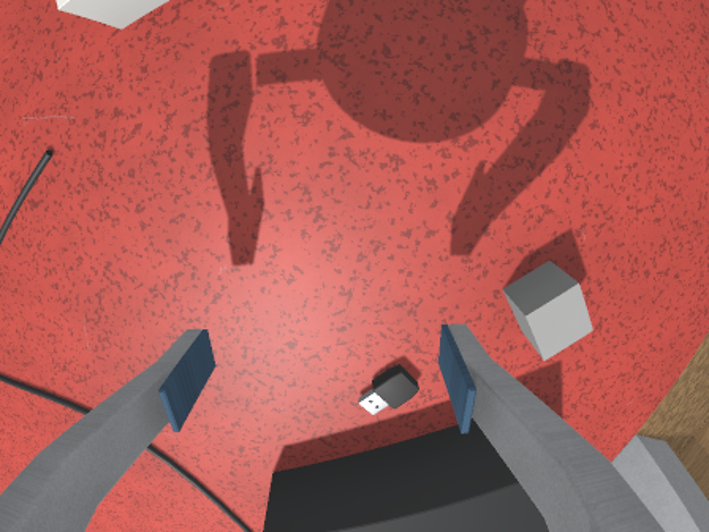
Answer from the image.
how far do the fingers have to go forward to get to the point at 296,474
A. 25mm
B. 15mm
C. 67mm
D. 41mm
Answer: D
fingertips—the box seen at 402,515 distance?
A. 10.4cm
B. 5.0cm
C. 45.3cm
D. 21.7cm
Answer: A
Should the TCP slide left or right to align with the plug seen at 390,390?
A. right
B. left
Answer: A
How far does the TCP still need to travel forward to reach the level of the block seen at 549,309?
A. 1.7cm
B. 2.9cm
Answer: A
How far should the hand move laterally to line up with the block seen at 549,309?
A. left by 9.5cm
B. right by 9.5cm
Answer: B
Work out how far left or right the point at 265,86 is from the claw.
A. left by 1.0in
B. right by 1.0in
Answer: A
